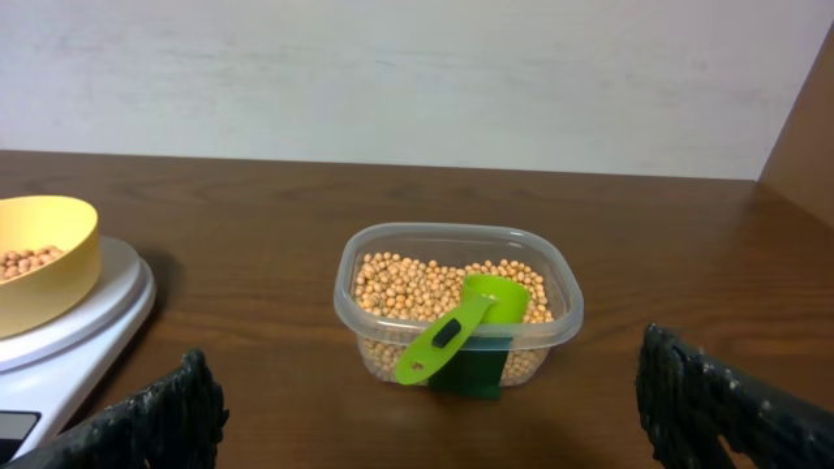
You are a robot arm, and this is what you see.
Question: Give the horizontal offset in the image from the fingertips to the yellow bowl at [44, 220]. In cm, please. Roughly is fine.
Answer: 28 left

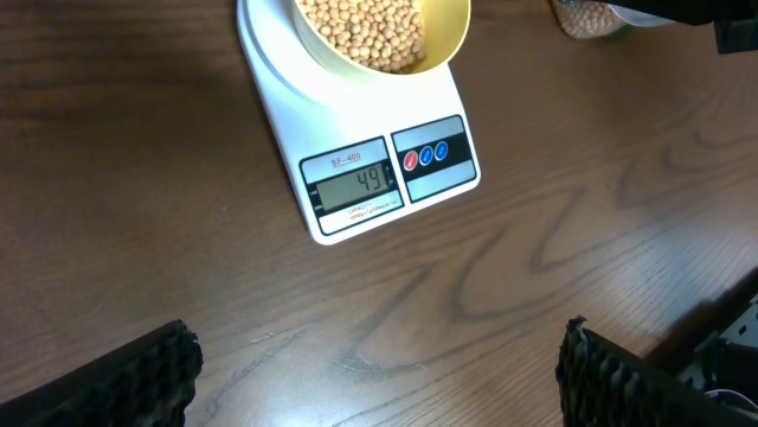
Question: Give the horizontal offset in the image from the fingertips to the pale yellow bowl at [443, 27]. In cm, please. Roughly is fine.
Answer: 4 right

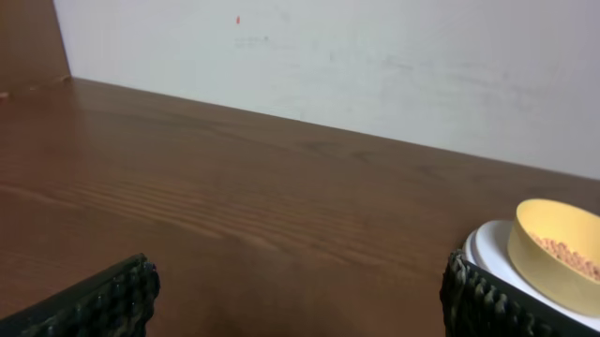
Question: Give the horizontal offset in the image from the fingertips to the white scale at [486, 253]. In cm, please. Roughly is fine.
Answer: 19 right

